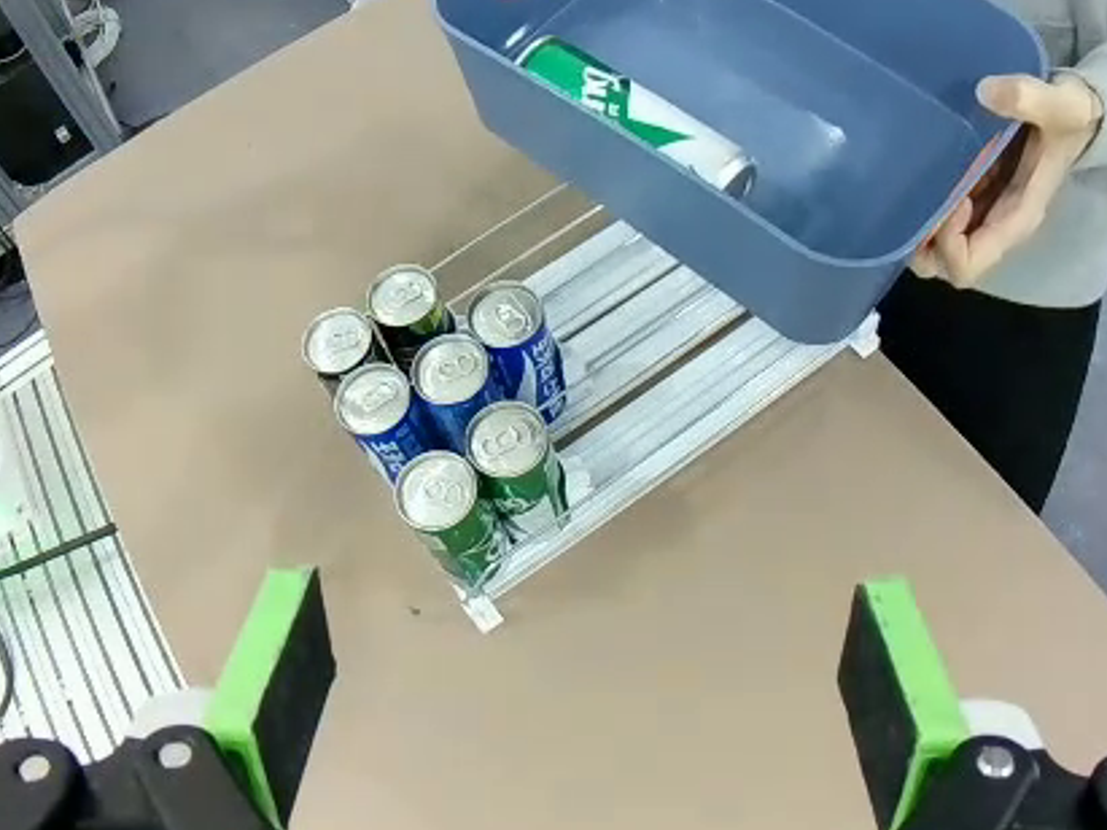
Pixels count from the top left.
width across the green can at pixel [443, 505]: 45 millimetres
